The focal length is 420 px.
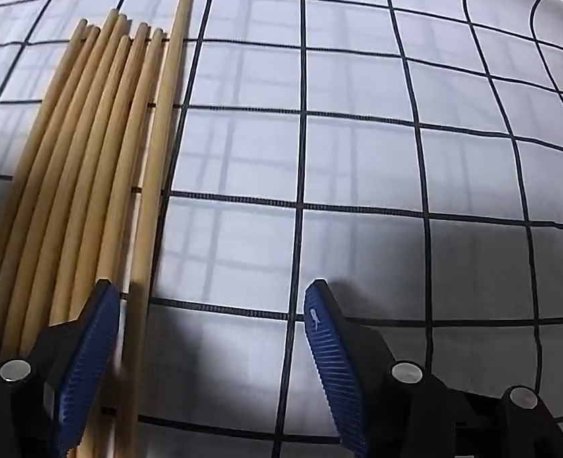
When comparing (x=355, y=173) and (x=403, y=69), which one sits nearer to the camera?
(x=355, y=173)

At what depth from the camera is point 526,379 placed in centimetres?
12.6

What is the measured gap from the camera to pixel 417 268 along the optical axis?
140 mm

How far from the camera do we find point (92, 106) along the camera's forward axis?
151mm

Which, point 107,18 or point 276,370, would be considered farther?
point 107,18

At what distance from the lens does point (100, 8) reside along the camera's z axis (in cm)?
17.8

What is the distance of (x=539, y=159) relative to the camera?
160 millimetres

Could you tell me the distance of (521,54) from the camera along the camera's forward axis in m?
0.188

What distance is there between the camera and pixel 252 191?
0.146 meters

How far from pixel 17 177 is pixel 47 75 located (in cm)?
5.7

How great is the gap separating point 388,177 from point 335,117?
0.032 m

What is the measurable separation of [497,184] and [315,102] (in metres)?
0.083

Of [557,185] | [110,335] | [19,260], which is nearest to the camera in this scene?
[110,335]

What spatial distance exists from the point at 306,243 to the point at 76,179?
87 mm

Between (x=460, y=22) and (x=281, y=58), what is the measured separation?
0.356 ft

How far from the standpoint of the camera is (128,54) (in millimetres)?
164

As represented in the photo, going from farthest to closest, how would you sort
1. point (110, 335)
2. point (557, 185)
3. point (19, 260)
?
1. point (557, 185)
2. point (19, 260)
3. point (110, 335)

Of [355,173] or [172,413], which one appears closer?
[172,413]

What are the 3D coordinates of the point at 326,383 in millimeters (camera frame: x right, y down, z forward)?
(12, 40, 102)

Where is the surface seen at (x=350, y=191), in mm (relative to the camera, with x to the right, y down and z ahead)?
(25, -13, 149)

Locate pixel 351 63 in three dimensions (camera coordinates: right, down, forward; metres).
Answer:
(0.033, -0.072, 0.173)

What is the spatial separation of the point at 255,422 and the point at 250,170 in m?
0.087

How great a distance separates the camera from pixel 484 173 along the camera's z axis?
0.508ft
